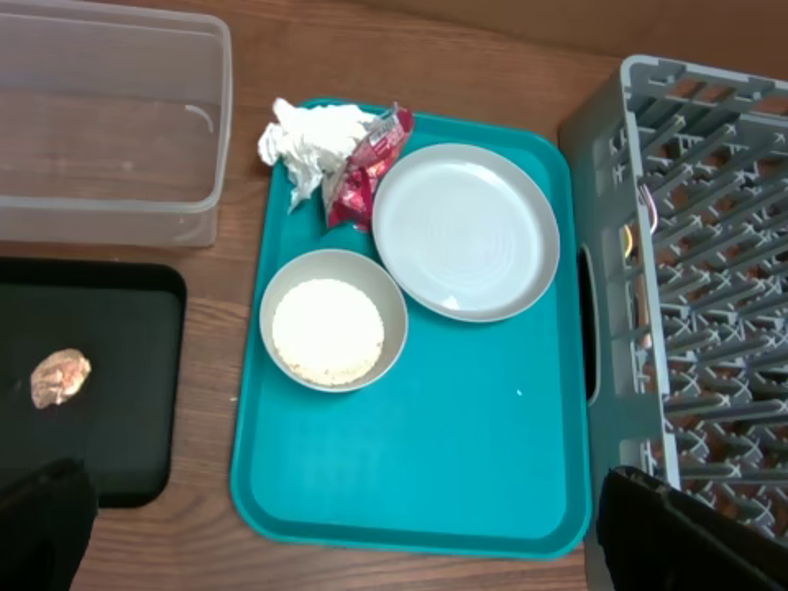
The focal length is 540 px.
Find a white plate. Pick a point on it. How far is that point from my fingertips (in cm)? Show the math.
Where the fingertips would meet: pixel (342, 485), depth ≈ 9.5 cm
White plate: pixel (465, 227), depth ≈ 52.8 cm
Forward = object depth - fingertip depth = 52.8 - 9.5 = 43.3 cm
Right of the fingertips ≈ 11.7 cm
Down from the fingertips ≈ -10.2 cm
Total distance = √(forward² + right² + down²) = √(43.3² + 11.7² + (-10.2)²) = 46.0 cm
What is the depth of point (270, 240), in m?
0.49
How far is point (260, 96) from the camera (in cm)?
55.0
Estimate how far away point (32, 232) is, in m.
0.43
